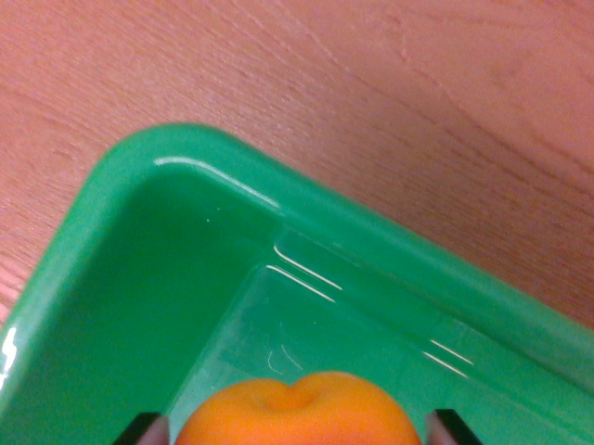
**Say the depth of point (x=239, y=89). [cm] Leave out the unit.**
26.5

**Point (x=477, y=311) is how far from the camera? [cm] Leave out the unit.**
12.9

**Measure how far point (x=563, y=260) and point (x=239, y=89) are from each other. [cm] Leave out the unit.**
16.6

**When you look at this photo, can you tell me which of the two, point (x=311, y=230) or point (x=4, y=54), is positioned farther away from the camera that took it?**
point (x=4, y=54)

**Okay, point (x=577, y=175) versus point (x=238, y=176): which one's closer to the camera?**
point (x=238, y=176)

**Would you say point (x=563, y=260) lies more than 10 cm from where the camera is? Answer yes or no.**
Yes

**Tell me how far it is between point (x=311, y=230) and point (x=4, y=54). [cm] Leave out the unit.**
22.0

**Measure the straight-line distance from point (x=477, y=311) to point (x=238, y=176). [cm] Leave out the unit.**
6.3

